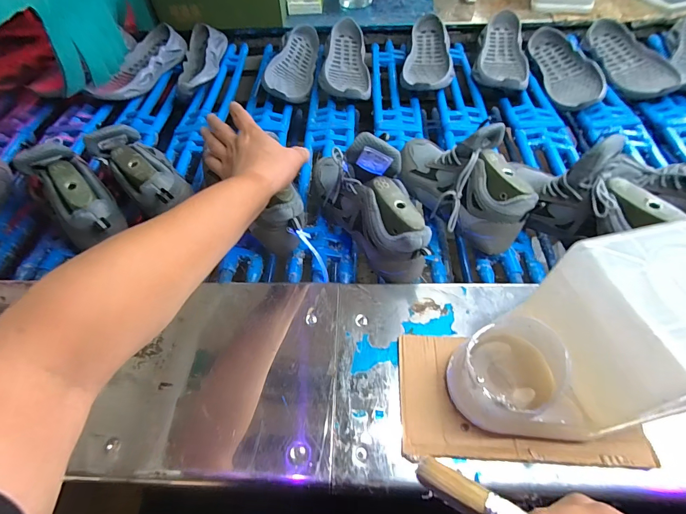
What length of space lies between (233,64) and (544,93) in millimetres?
750

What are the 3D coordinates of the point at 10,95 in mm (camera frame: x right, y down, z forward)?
(-785, -381, 835)

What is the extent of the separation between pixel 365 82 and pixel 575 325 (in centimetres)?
68.7

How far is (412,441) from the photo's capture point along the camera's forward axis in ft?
1.173

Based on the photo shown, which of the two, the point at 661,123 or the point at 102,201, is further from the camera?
the point at 661,123

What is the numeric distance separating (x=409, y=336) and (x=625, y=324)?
207mm

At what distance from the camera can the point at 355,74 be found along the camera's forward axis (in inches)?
32.44

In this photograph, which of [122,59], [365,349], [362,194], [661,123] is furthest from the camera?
[122,59]

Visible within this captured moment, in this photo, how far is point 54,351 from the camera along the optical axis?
225 millimetres

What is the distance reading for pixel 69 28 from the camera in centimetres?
66.5

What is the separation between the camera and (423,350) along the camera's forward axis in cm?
41.1

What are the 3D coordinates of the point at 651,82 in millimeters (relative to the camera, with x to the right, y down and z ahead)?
(663, -375, 761)

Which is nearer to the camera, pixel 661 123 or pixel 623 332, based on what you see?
pixel 623 332

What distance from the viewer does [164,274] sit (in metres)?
0.285

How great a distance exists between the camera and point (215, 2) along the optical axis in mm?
898

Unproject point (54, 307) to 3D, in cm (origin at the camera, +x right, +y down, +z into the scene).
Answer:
(-18.9, 3.3, 23.2)

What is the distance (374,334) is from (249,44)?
0.899m

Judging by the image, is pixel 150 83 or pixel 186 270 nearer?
pixel 186 270

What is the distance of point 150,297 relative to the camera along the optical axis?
10.78 inches

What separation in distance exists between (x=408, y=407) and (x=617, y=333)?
0.665 feet

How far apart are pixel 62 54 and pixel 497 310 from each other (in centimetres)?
88.7

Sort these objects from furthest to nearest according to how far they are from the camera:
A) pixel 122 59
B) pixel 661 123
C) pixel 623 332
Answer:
pixel 122 59
pixel 661 123
pixel 623 332

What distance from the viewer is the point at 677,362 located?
9.65 inches
